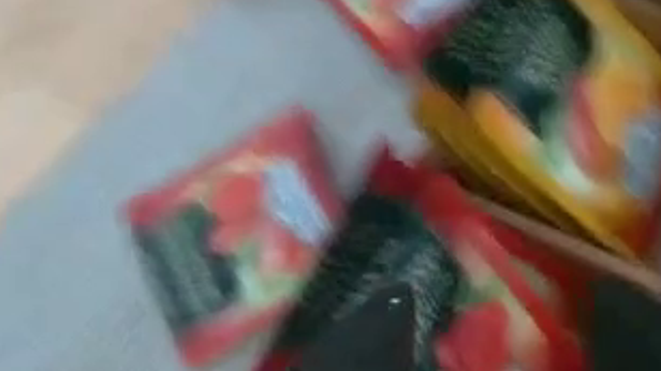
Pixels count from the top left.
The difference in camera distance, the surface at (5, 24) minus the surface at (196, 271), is 7 cm.
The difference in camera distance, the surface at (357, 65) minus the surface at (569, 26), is 9 cm.
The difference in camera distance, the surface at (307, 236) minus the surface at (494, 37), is 6 cm.
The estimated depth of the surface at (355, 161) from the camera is 25 cm.
